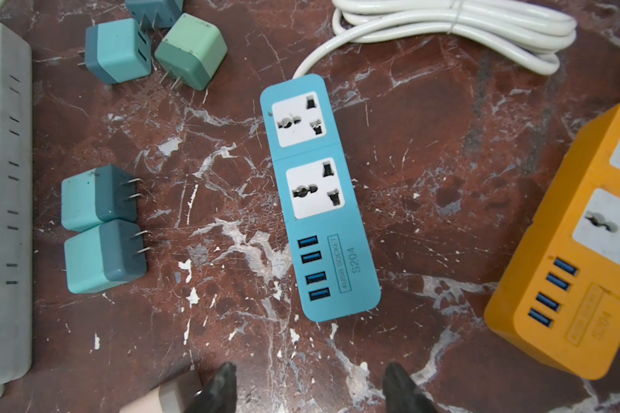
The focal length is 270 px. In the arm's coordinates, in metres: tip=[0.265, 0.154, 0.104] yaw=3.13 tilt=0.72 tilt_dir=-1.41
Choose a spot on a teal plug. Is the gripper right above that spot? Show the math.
Teal plug: pixel (104, 254)
Going straight down, the gripper lands at: (328, 335)
Error right in the image ≈ -0.159 m
Error up in the image ≈ 0.050 m
Image right, in the arm's axes = (cos(yaw), sin(yaw)) = (cos(3.13), sin(3.13)) = (-1.000, 0.012)
Image up, in the arm's axes = (-sin(yaw), cos(yaw)) = (-0.012, -1.000)
Move = error right × image right + error up × image up = -0.159 × (-1.000, 0.012) + 0.050 × (-0.012, -1.000) = (0.158, -0.052) m
Goal = tip + move = (0.265, 0.154) + (0.158, -0.052) = (0.423, 0.102) m
Length of the move = √(0.158² + (-0.052)²) = 0.166 m
Lined up (within 0.02 m)? 0.166 ≥ 0.02, so no
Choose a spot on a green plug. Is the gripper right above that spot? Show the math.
Green plug: pixel (191, 50)
Going straight down, the gripper lands at: (328, 335)
Error right in the image ≈ -0.108 m
Error up in the image ≈ 0.206 m
Image right, in the arm's axes = (cos(yaw), sin(yaw)) = (cos(3.13), sin(3.13)) = (-1.000, 0.012)
Image up, in the arm's axes = (-sin(yaw), cos(yaw)) = (-0.012, -1.000)
Move = error right × image right + error up × image up = -0.108 × (-1.000, 0.012) + 0.206 × (-0.012, -1.000) = (0.106, -0.207) m
Goal = tip + move = (0.265, 0.154) + (0.106, -0.207) = (0.371, -0.053) m
Length of the move = √(0.106² + (-0.207)²) = 0.233 m
Lined up (within 0.02 m)? 0.233 ≥ 0.02, so no
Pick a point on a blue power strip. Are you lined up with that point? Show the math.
Blue power strip: pixel (336, 276)
Going straight down, the gripper lands at: (328, 335)
Error right in the image ≈ 0.007 m
Error up in the image ≈ 0.036 m
Image right, in the arm's axes = (cos(yaw), sin(yaw)) = (cos(3.13), sin(3.13)) = (-1.000, 0.012)
Image up, in the arm's axes = (-sin(yaw), cos(yaw)) = (-0.012, -1.000)
Move = error right × image right + error up × image up = 0.007 × (-1.000, 0.012) + 0.036 × (-0.012, -1.000) = (-0.007, -0.036) m
Goal = tip + move = (0.265, 0.154) + (-0.007, -0.036) = (0.258, 0.118) m
Length of the move = √((-0.007)² + (-0.036)²) = 0.037 m
Lined up (within 0.02 m)? 0.037 ≥ 0.02, so no
